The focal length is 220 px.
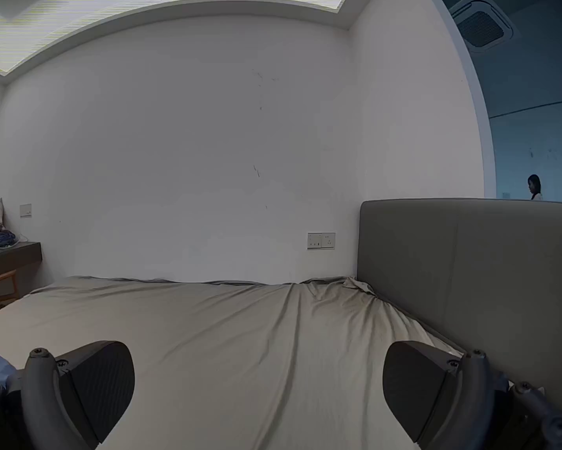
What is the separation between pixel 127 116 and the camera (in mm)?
1069

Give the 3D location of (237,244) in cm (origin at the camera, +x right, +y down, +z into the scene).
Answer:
(-24.7, 11.2, 126.0)

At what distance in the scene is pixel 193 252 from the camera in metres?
1.22

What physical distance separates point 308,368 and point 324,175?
3.454 feet

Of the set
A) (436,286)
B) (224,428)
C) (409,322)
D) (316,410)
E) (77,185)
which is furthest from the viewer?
(77,185)

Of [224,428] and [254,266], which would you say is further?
[254,266]

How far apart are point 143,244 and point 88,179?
1.943 ft

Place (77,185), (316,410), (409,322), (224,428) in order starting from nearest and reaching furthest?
1. (224,428)
2. (316,410)
3. (409,322)
4. (77,185)

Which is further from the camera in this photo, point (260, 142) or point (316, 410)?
point (260, 142)

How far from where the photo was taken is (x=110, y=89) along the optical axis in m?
1.02

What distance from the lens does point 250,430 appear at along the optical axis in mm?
322

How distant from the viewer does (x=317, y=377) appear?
502mm

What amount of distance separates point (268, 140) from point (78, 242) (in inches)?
55.01

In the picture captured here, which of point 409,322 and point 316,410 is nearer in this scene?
point 316,410

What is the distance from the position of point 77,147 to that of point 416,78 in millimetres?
2033

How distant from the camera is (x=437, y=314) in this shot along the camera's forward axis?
0.67m

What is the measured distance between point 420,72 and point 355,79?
57.1 centimetres

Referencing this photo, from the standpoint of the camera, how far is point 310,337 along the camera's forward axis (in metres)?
0.71

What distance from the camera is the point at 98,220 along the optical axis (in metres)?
1.08

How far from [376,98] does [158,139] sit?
53.37 inches

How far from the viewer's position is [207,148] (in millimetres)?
1186

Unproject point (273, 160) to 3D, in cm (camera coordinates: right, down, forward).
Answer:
(-4.1, -37.4, 125.8)

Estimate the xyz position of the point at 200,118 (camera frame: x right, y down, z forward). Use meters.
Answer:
(-0.455, -0.631, 1.161)
